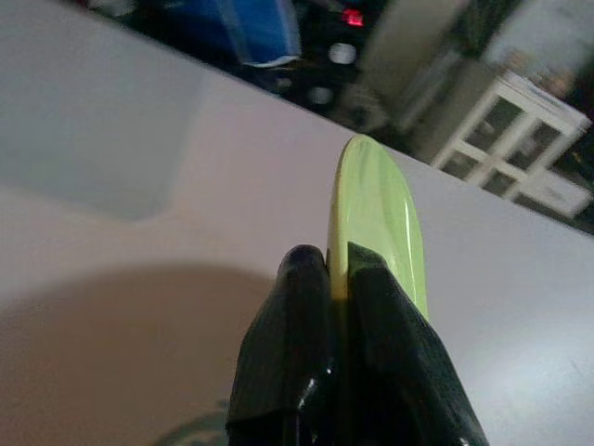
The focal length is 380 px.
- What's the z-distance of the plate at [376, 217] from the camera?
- 19.5 centimeters
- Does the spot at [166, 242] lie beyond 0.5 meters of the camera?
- no
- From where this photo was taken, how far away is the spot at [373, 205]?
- 19.3 centimeters
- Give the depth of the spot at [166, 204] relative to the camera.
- 28.6 centimeters
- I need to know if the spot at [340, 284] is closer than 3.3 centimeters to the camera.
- no
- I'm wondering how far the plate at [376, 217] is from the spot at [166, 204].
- 16.7 centimeters
